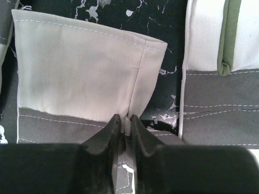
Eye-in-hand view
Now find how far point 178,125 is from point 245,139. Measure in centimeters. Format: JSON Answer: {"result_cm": 6.2}
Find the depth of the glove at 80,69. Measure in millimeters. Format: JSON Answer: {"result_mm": 143}
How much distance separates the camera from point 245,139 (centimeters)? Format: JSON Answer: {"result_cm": 14.5}
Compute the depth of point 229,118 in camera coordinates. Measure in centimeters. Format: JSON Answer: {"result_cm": 14.2}
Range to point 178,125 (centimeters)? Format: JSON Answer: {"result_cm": 15.4}
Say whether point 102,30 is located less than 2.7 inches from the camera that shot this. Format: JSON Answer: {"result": false}
